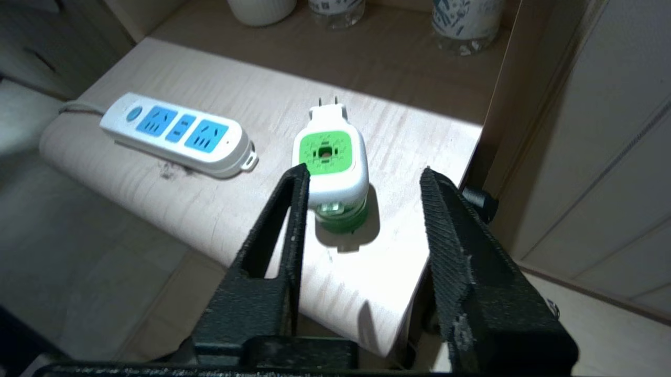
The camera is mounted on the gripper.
Input: checking depth order, the spot at (x=83, y=347) or the spot at (x=112, y=73) nearer the camera?
Output: The spot at (x=112, y=73), it seems.
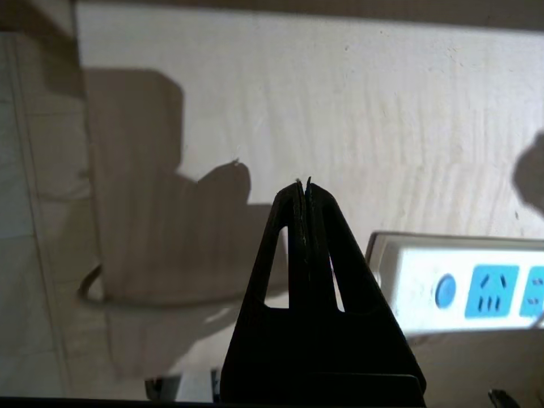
Input: checking depth order, the spot at (x=140, y=246) or the spot at (x=480, y=114) nearer the camera?
Output: The spot at (x=140, y=246), it seems.
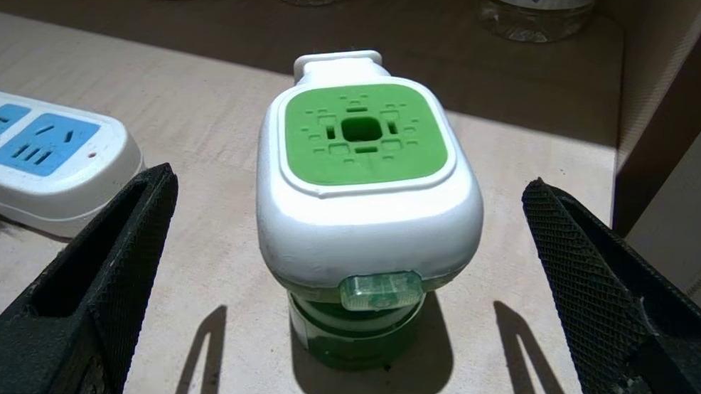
Input: checking depth order, the spot at (x=140, y=289) or the spot at (x=458, y=304) nearer the camera?
Output: The spot at (x=140, y=289), it seems.
